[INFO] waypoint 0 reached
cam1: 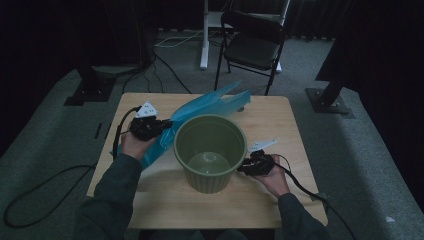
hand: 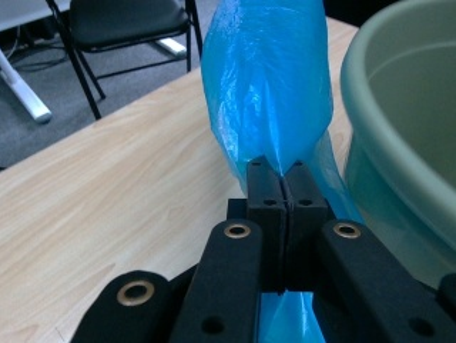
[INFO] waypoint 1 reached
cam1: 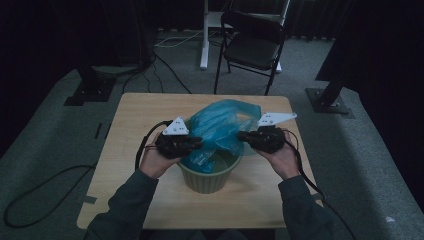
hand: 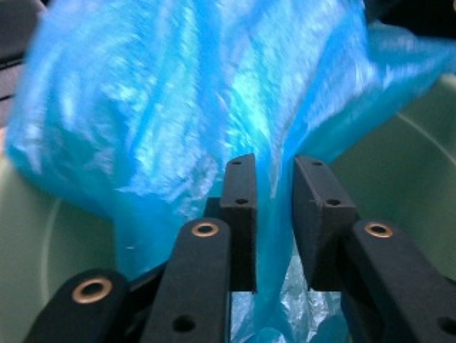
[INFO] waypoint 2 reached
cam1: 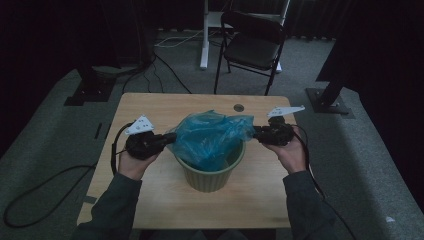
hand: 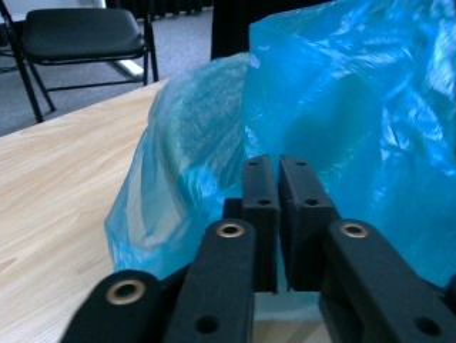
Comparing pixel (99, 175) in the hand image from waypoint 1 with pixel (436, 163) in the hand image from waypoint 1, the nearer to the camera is pixel (99, 175) in the hand image from waypoint 1.
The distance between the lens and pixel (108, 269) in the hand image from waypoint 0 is 28.7 cm.
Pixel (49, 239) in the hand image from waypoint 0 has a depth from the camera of 31.2 cm.
